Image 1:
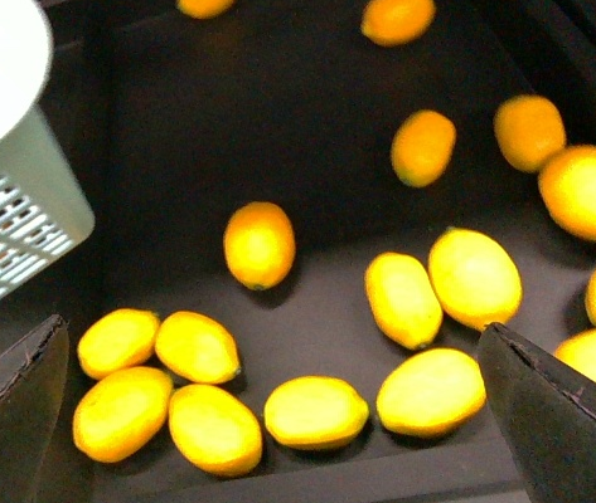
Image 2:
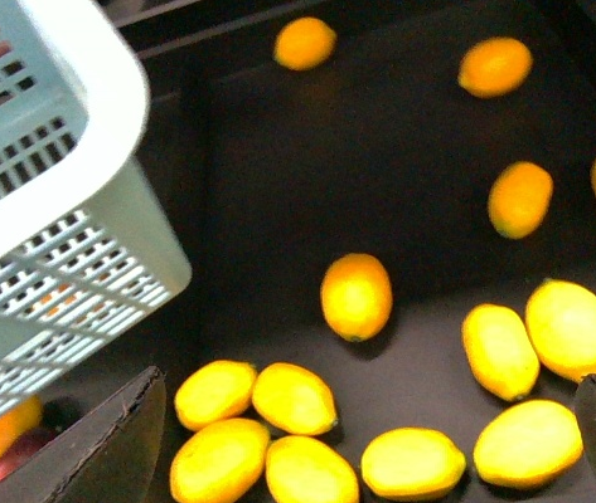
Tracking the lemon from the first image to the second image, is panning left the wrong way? yes
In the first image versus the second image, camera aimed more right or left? right
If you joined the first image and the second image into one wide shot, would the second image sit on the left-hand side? yes
